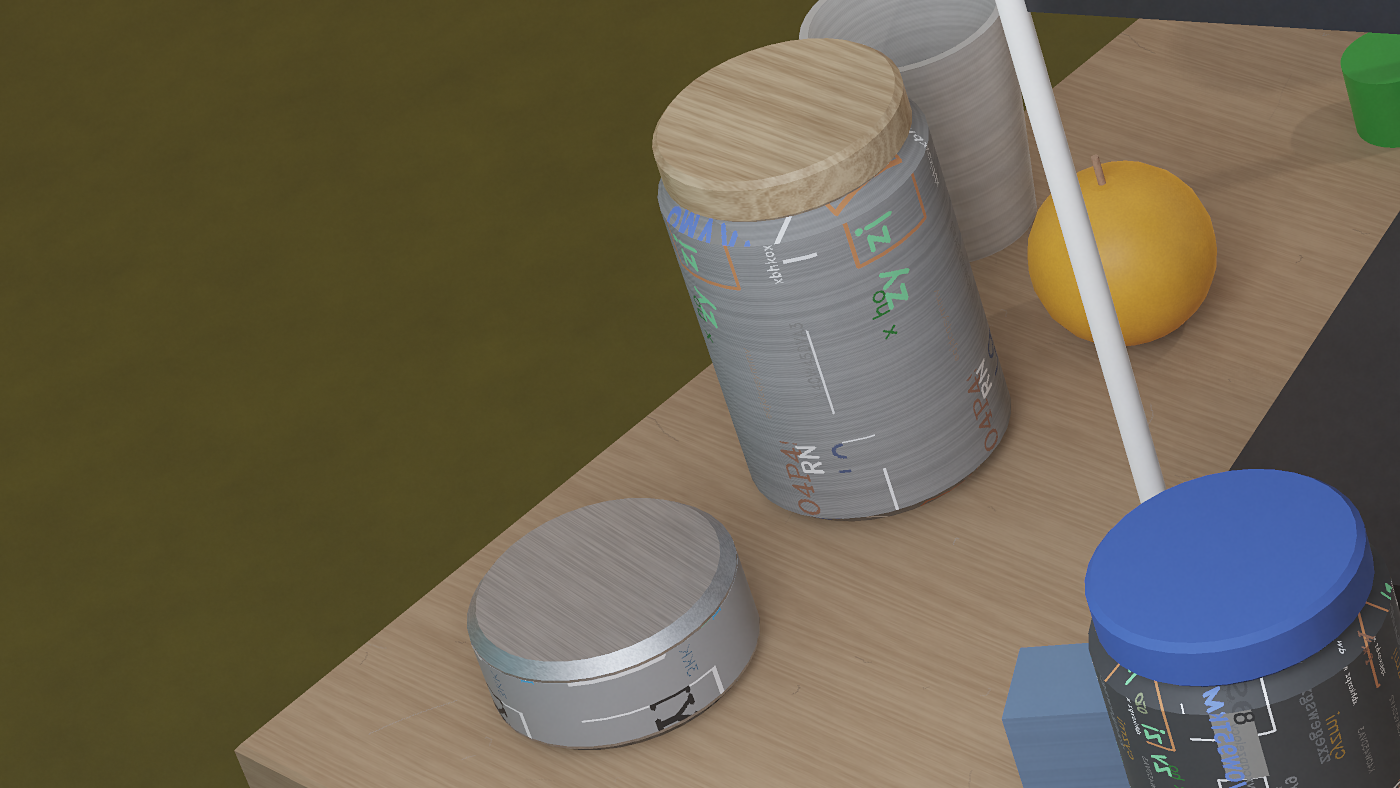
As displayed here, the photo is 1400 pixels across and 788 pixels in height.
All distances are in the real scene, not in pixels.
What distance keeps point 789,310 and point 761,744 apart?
13.1 centimetres

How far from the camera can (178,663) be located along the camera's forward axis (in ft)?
9.652

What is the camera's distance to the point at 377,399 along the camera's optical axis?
3.098m

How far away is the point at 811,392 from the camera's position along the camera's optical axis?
162.9 centimetres

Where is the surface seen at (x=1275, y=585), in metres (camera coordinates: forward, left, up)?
(1.389, -0.149, -0.050)

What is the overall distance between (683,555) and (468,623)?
69 millimetres

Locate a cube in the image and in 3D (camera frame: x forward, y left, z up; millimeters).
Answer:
(1061, 721), at (1513, -102, -92)

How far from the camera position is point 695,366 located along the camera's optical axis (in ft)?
9.957

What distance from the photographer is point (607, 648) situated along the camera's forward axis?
1.588 meters

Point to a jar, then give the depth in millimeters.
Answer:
(1247, 638), 1376 millimeters

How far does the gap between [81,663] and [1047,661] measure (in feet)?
4.931

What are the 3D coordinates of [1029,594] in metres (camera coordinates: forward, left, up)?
(1.611, -0.099, -0.060)

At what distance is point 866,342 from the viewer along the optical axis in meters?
1.619

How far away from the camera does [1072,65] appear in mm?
3179

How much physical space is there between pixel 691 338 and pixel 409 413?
0.553 ft

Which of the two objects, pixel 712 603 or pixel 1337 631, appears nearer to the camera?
pixel 1337 631

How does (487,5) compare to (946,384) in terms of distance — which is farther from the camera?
(487,5)

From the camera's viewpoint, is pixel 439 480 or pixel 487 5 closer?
pixel 439 480

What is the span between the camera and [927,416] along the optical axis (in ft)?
5.380
